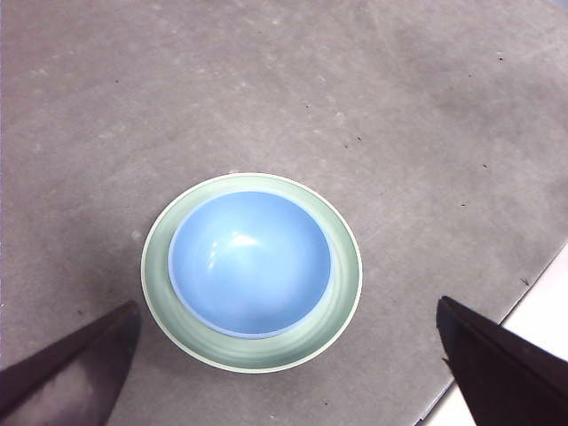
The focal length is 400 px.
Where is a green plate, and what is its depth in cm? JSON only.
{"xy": [288, 350], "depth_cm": 35.2}
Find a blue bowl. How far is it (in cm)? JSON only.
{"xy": [249, 257], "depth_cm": 39.1}
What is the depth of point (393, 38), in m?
0.654
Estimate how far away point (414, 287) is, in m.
0.410
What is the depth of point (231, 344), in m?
0.349
